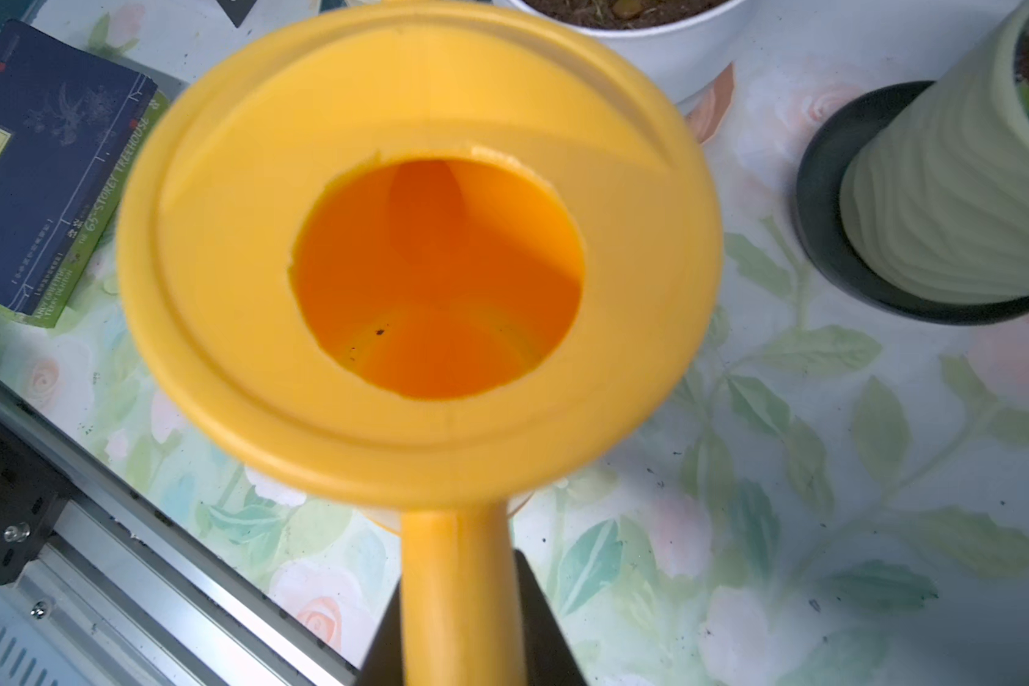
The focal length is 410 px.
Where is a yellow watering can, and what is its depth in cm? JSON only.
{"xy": [382, 142], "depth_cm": 6.4}
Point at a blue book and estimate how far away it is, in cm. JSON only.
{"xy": [24, 154], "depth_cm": 30.9}
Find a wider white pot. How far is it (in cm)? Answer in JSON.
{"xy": [684, 52], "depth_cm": 15.8}
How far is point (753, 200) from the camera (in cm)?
24.8
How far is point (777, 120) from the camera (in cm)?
25.6
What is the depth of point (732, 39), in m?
0.163
